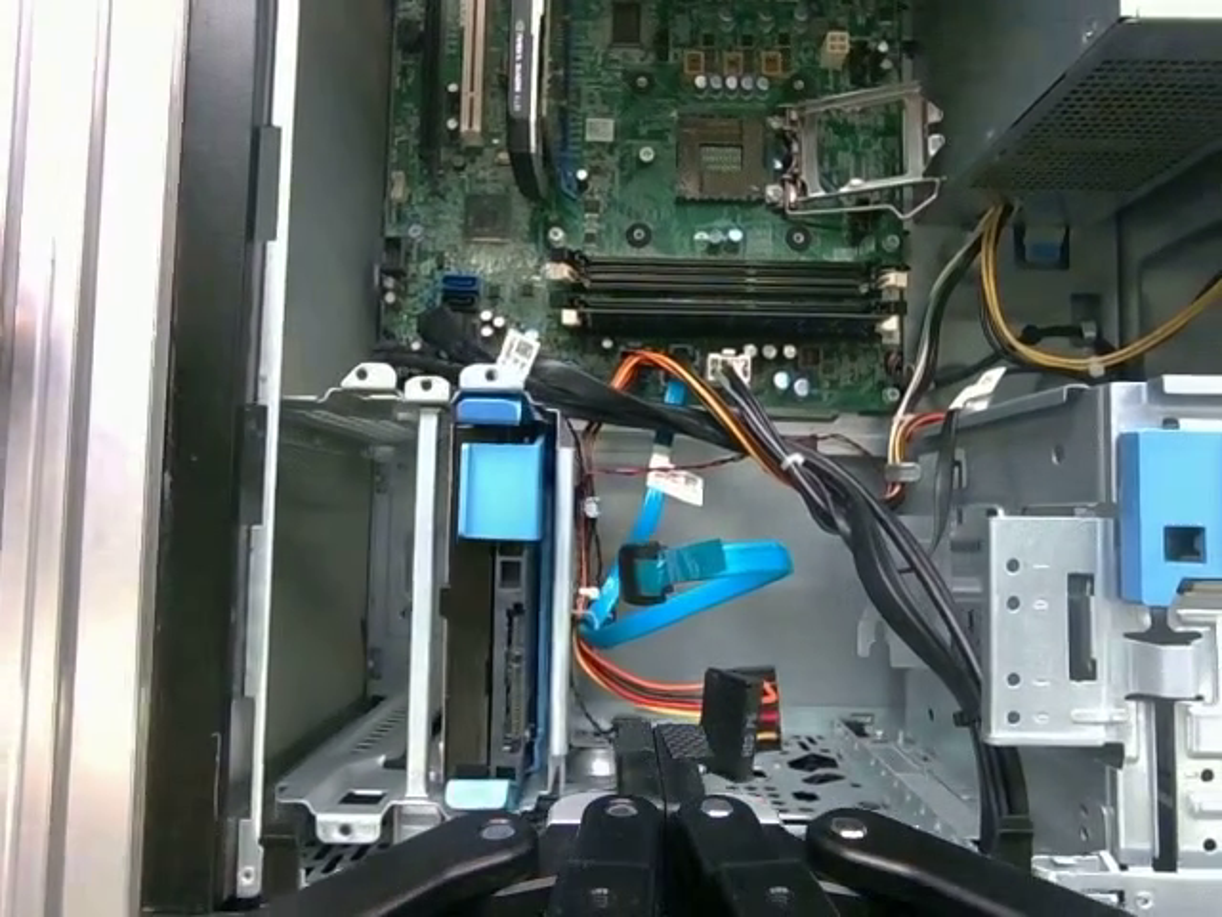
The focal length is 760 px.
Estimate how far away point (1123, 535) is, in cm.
19.8
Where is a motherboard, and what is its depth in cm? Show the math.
Pixel: (608, 182)
Edge pixels: (386, 201), (901, 210)
Size in pixels = sqrt((901 - 386)**2 + (210 - 201)**2) = 515 px
Actual size ~ 23.6 cm
Depth = focal length * actual size / size in pixels = 760 * 23.6 / 515 = 34.8 cm
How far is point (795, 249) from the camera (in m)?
0.354
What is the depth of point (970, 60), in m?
0.306
